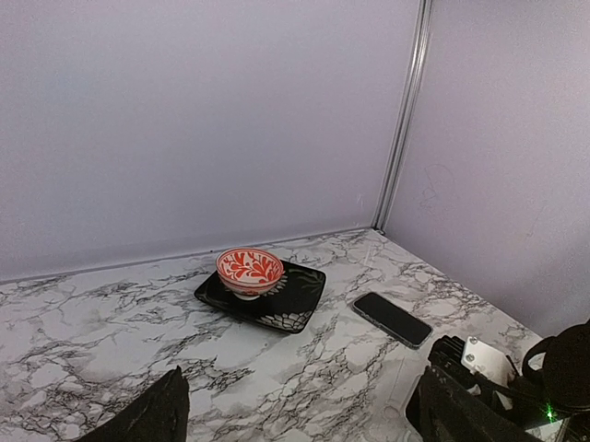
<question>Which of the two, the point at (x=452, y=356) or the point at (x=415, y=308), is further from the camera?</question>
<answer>The point at (x=415, y=308)</answer>
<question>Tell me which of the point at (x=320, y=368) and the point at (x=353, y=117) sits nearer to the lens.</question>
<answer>The point at (x=320, y=368)</answer>
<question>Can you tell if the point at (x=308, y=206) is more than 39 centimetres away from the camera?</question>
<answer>Yes</answer>
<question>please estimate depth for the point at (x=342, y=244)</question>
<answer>Approximately 79.7 centimetres</answer>
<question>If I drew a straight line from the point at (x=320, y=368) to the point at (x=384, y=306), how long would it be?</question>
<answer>Approximately 20.2 centimetres</answer>
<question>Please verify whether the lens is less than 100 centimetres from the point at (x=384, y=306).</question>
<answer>Yes</answer>
